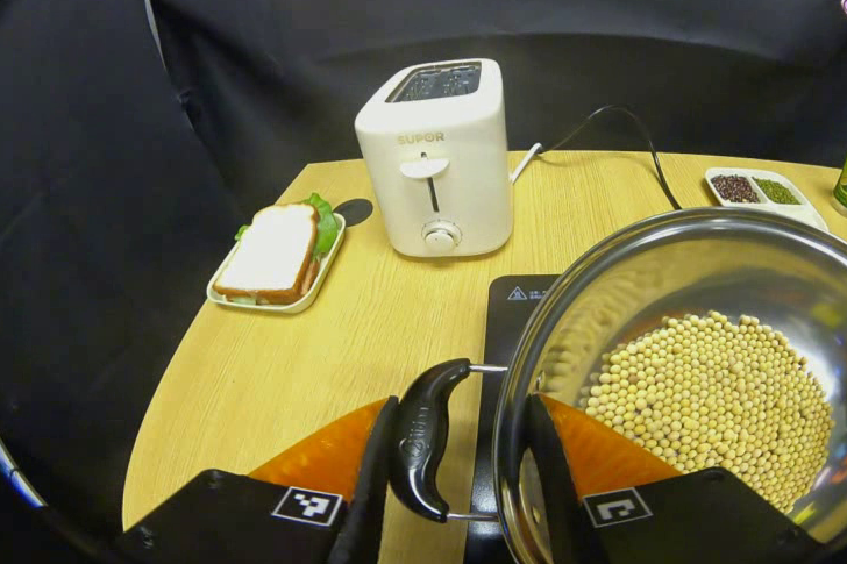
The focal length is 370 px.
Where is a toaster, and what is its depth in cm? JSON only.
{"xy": [428, 122], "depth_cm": 25.8}
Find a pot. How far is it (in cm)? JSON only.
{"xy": [728, 262], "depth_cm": 19.9}
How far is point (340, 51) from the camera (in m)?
0.462
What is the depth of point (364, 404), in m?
0.247
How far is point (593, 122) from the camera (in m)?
0.539
